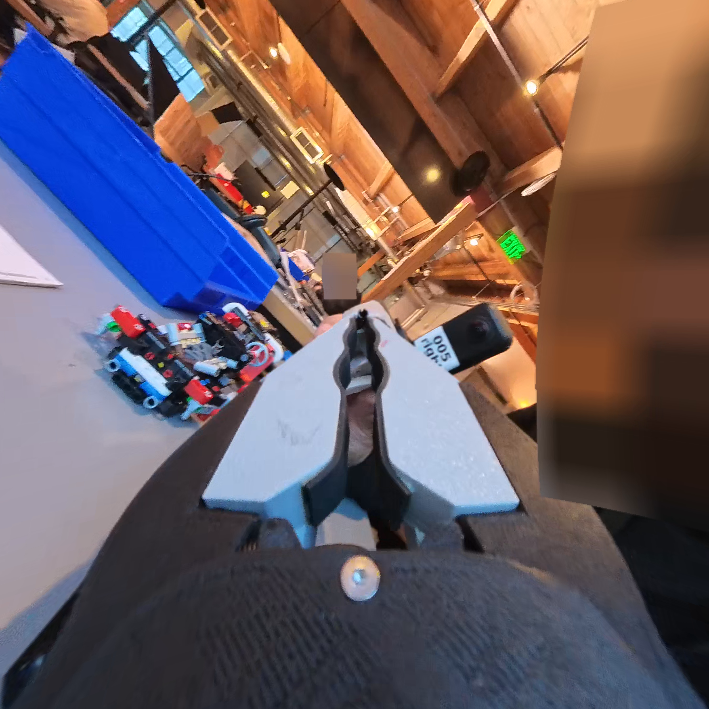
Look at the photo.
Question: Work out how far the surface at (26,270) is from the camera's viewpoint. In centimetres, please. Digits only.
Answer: 21.7

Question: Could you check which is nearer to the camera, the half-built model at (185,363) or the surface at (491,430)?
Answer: surface at (491,430)

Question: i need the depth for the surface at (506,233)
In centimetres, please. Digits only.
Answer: 398.4

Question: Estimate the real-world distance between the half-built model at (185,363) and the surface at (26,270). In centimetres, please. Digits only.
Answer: 11.8

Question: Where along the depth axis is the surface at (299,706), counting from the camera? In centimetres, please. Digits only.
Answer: 3.9

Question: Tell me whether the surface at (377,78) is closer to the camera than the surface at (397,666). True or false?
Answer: false

